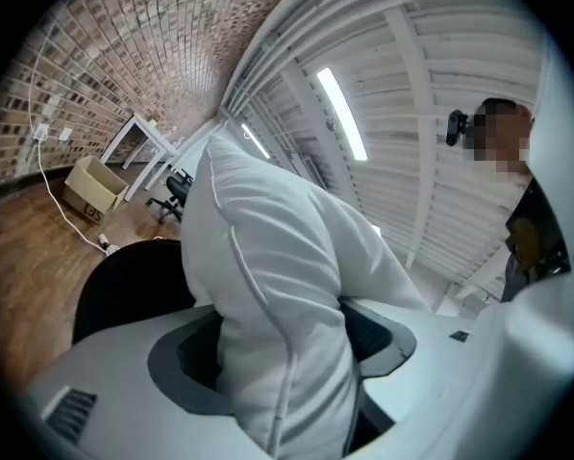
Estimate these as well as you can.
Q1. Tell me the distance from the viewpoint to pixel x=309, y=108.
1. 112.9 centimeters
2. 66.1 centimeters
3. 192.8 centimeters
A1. 3

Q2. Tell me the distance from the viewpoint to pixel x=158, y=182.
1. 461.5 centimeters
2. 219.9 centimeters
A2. 2

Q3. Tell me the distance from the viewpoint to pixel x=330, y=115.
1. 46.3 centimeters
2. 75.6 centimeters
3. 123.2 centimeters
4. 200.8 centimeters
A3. 4

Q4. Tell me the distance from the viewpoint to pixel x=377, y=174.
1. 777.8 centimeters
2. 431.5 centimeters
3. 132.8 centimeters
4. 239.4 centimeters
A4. 4

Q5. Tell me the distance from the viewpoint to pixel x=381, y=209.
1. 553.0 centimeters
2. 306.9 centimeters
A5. 2

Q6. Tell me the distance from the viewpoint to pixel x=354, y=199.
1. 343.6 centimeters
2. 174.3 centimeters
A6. 1

